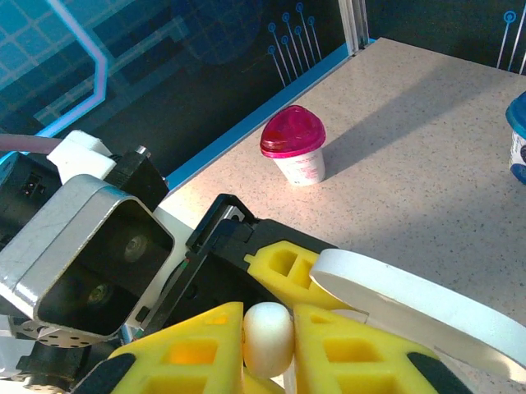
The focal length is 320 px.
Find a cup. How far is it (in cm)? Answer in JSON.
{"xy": [292, 137], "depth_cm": 46.4}
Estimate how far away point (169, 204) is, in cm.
64.2
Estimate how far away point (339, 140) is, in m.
0.576
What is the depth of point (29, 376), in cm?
35.2
